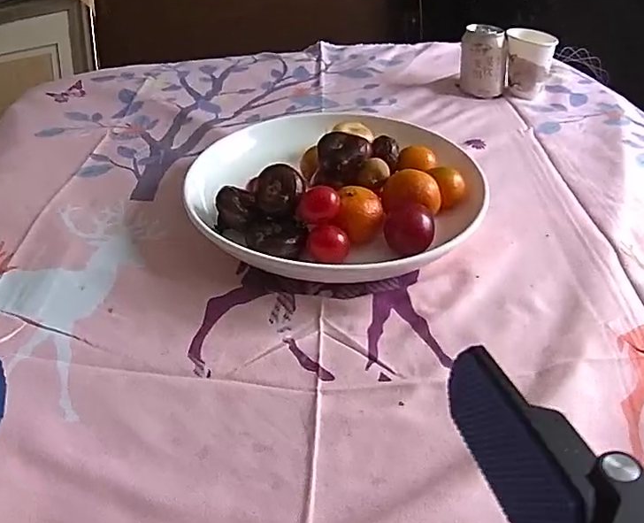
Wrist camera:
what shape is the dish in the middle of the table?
round and shallow

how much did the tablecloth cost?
Can't tell the tablecloth's price from a photo.

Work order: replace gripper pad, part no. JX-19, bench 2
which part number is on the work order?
The part number is JX-19.

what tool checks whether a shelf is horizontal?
a spirit level

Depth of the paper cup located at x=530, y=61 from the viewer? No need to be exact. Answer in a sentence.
From the viewpoint of this photo, the paper cup located at x=530, y=61 is 65 cm away.

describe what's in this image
A table with a pink patterned tablecloth holds a white dish of mixed items including oranges and red and dark round ones, with a can and a cup at the back and a dark gripper finger in the lower right.

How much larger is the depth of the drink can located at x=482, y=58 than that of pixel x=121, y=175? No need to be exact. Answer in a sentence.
The distance from the camera to the drink can located at x=482, y=58 minus the distance to pixel x=121, y=175 comes out to 14 cm.

